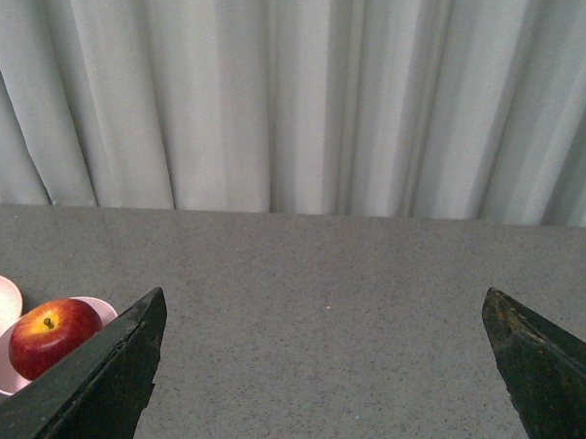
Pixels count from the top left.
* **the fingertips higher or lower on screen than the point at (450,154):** Lower.
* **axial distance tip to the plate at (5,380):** 0.168 meters.
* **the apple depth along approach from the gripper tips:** 0.182 meters.
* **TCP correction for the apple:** Left by 0.222 meters, down by 0.204 meters.
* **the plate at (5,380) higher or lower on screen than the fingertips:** Lower.
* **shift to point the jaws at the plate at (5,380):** Left by 0.286 meters, down by 0.266 meters.
